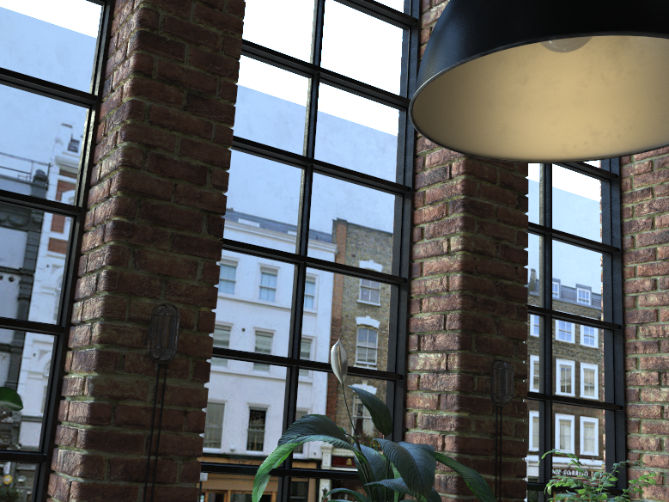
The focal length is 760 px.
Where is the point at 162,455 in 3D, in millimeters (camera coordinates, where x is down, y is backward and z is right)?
(509, -1850, -425)

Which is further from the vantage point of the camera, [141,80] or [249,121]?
[249,121]

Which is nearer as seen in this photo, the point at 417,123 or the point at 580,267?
the point at 417,123

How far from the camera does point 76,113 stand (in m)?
2.14

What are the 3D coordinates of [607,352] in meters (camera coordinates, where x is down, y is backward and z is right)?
(0.43, -3.45, 1.16)

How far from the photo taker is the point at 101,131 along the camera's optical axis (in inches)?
82.2

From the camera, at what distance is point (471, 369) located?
253cm

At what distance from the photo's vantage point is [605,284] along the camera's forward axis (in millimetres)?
3517

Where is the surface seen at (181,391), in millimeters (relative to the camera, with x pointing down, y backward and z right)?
(360, -1906, -389)

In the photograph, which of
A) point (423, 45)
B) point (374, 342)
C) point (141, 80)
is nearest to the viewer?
point (141, 80)

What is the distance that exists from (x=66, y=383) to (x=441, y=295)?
4.28 feet

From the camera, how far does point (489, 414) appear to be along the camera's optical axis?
2554 mm

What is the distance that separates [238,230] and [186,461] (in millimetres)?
801

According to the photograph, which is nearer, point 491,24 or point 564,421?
point 491,24

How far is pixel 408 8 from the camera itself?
3037 mm

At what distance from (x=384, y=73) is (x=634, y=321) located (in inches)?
61.0

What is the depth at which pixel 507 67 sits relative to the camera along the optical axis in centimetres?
160

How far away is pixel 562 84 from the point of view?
1.61 m

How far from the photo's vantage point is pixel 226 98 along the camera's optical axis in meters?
2.12

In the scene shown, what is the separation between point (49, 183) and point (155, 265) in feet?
1.44

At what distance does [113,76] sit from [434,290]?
1.29 metres

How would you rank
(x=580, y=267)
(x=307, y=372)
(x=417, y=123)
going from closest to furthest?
(x=417, y=123)
(x=307, y=372)
(x=580, y=267)

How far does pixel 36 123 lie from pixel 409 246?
1.37 metres
